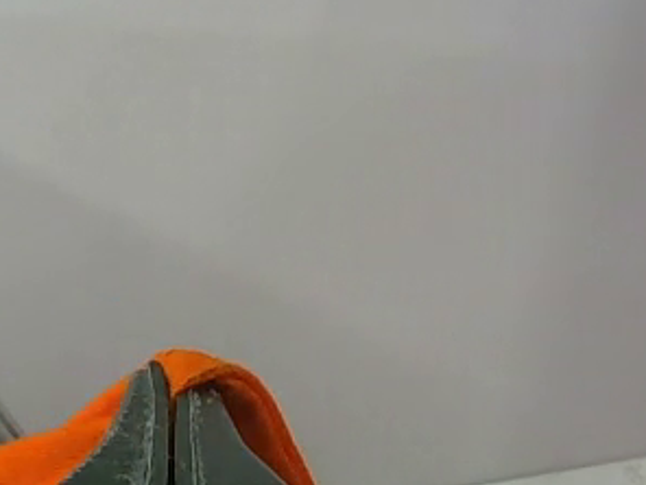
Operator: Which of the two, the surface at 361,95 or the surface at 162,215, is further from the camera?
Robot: The surface at 162,215
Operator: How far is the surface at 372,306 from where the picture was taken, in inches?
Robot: 34.3 in
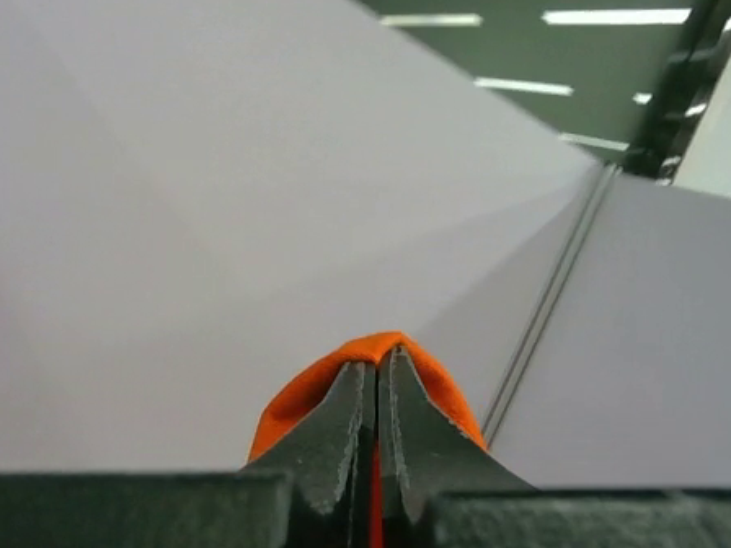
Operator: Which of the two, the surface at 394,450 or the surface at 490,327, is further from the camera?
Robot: The surface at 490,327
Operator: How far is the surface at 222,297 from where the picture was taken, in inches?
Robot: 33.8 in
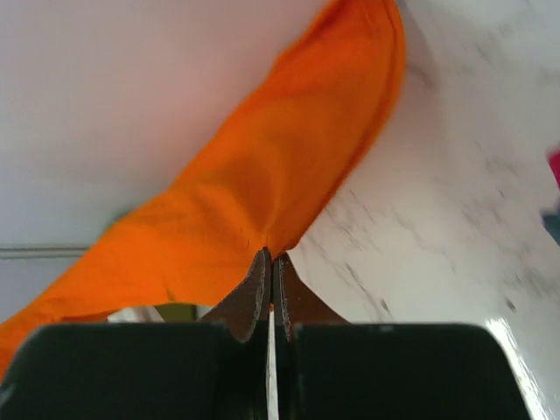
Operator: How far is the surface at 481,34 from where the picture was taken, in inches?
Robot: 13.6 in
